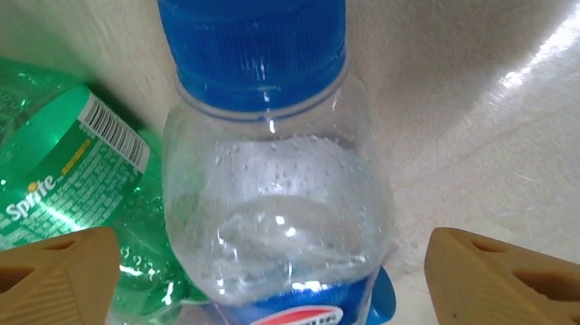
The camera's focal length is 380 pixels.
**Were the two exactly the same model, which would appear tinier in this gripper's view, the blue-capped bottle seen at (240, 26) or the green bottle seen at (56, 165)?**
the green bottle

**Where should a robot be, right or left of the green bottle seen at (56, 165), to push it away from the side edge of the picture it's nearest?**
left

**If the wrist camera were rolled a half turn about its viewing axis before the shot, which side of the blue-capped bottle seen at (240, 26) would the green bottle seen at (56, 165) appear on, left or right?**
right

